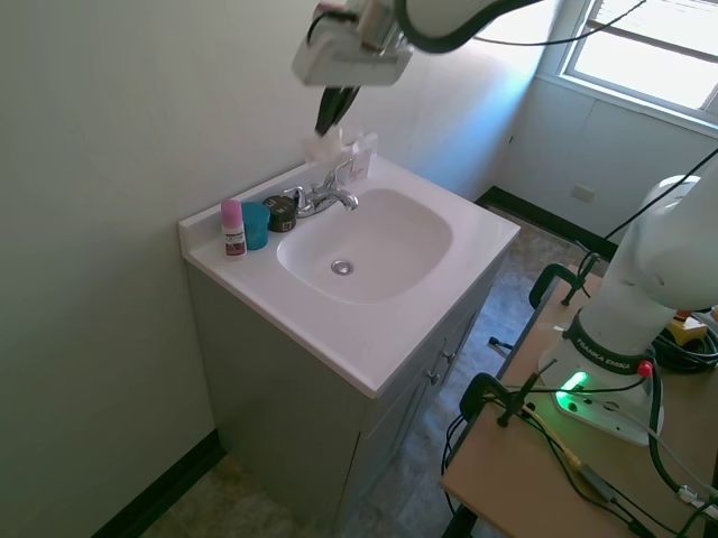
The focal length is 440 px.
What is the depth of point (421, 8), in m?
0.46
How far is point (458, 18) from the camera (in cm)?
45.6
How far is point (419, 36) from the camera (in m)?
0.48
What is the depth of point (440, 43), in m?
0.48
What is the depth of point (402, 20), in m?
0.49
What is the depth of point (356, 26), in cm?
58.3
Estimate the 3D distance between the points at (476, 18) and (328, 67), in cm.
21.8
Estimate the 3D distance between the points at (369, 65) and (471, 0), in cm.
22.8
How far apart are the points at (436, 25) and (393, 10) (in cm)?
12.6
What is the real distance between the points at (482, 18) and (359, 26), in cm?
18.8
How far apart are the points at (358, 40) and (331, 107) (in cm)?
11.6
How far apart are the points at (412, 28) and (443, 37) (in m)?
0.04
